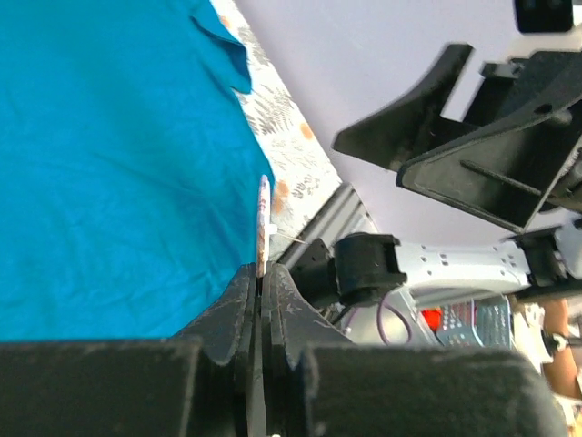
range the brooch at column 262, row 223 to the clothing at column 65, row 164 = 0.322 m
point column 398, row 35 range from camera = 0.669 m
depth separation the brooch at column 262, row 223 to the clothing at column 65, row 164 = 0.240 m
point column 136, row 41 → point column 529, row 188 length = 0.477 m
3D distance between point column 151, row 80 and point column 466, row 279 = 0.472 m
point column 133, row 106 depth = 0.452 m
